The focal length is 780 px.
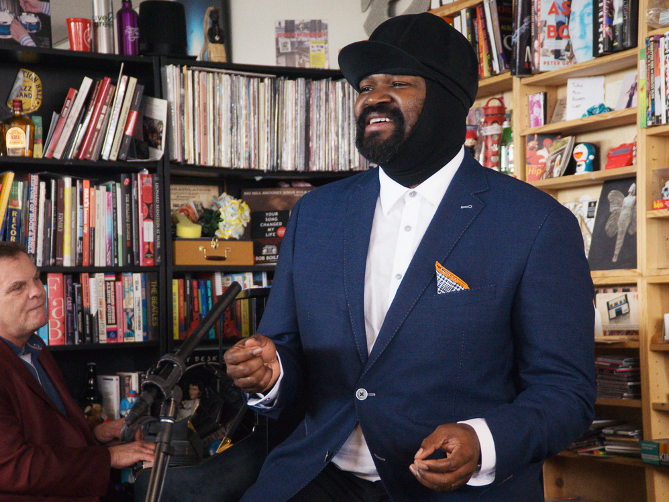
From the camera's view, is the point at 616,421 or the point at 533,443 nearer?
the point at 533,443

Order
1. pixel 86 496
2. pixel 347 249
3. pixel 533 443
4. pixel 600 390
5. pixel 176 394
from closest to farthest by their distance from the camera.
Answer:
pixel 176 394, pixel 533 443, pixel 347 249, pixel 86 496, pixel 600 390

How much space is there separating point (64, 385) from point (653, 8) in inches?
96.4

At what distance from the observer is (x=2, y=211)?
2921 millimetres

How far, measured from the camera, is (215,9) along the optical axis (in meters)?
3.56

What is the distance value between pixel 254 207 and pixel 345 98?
65 cm

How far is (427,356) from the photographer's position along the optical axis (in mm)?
1367

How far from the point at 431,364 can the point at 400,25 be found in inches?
26.0

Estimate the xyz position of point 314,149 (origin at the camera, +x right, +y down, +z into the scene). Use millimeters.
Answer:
(-91, -453, 3503)

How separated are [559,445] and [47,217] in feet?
7.56

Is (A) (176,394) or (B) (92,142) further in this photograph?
(B) (92,142)

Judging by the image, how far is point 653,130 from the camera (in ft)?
9.42

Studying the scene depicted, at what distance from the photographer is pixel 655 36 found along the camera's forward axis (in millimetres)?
2824

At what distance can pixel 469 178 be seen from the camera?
1.51 meters

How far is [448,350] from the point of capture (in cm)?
136

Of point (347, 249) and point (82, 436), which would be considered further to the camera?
point (82, 436)

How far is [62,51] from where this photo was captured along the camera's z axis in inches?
120

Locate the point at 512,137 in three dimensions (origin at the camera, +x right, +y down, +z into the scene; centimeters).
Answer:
(78, -50, 342)

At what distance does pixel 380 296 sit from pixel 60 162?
196cm

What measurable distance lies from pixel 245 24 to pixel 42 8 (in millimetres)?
1187

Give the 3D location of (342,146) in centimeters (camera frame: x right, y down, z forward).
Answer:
(4, -47, 354)

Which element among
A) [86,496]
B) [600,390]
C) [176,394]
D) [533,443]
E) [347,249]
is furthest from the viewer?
[600,390]

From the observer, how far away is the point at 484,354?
1.38 m
